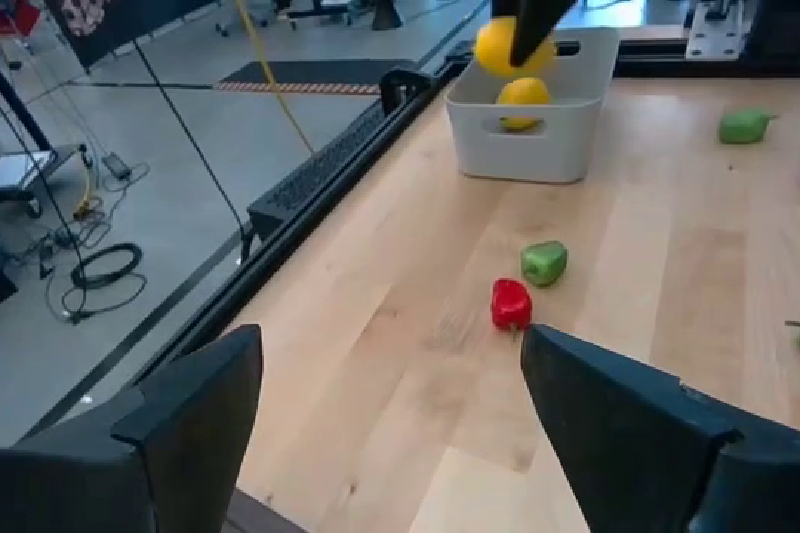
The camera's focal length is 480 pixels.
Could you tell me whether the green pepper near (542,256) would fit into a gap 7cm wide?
yes
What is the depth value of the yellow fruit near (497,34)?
approximately 41.4cm
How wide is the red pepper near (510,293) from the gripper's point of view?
approximately 2.7cm
